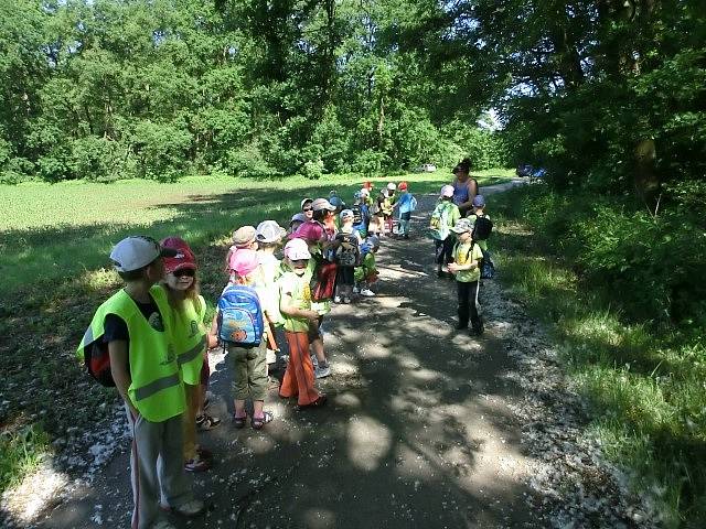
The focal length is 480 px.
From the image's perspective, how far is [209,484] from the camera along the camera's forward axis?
12.1 ft

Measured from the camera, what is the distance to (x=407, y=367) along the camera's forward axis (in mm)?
5582

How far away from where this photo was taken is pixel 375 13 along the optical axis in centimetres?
4116

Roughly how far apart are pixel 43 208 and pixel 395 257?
21.6m

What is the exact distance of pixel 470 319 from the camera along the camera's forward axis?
22.4 feet

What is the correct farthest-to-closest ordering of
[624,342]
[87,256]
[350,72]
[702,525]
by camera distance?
[350,72] → [87,256] → [624,342] → [702,525]

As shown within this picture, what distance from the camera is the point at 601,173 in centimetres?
997

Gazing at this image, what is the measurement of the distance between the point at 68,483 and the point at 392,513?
2576 millimetres

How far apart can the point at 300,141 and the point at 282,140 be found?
1.74 metres

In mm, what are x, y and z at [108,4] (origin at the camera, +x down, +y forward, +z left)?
(-27168, 49750, 25553)

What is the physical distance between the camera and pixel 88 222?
18859mm

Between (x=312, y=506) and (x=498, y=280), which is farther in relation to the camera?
(x=498, y=280)

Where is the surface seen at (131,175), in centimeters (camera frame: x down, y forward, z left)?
(-919, 4925, 2290)

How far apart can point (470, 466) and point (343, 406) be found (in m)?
1.41

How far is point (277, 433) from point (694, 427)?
3576mm

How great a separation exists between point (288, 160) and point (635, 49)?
131 feet

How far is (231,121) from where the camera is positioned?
48844 millimetres

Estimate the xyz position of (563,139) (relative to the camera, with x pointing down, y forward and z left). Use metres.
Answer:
(-2.80, 10.64, -4.70)

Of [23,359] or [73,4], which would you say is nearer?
[23,359]

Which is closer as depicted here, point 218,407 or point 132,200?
point 218,407

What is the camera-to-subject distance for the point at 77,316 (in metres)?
7.34

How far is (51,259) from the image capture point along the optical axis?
11125 millimetres

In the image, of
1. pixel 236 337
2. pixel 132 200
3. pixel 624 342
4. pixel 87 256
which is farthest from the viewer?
pixel 132 200
